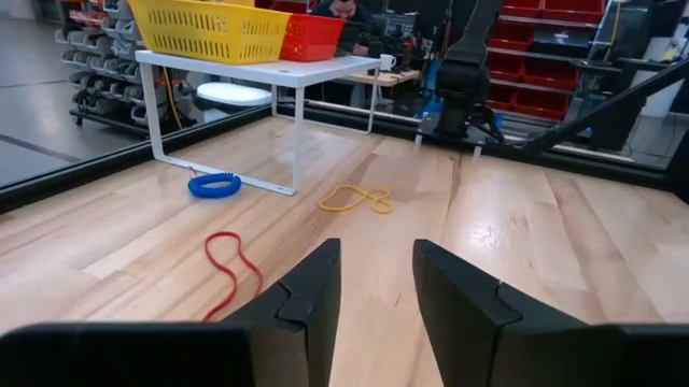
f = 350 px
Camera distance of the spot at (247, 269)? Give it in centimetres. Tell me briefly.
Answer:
Roughly 28.8 cm from the viewpoint.
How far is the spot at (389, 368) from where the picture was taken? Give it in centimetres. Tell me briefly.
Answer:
21.7 cm from the camera.
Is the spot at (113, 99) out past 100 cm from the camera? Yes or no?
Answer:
Yes
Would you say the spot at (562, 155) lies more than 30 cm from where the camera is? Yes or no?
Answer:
Yes
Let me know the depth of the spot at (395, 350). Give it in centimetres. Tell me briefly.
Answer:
22.9 cm from the camera.
